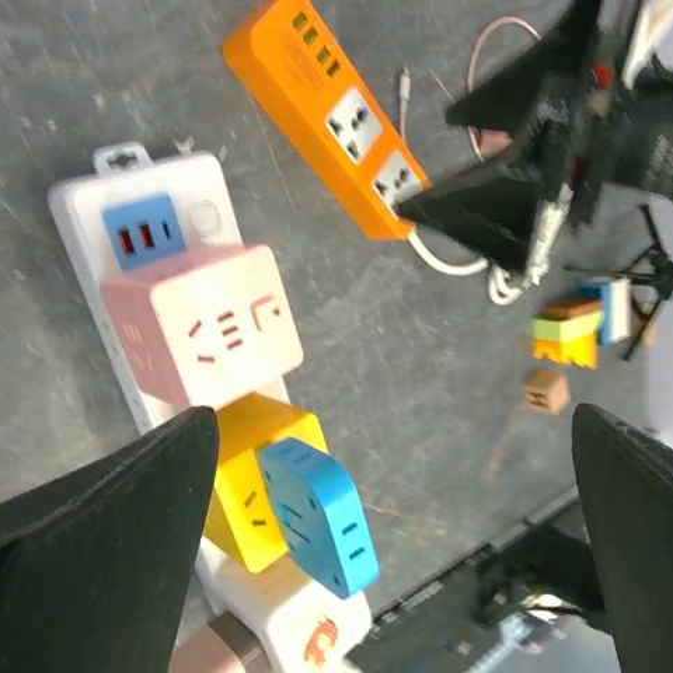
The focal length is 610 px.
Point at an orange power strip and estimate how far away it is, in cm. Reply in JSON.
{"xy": [285, 56], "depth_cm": 32.8}
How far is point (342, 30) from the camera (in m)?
0.390
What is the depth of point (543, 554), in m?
0.607
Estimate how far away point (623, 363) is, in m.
0.740
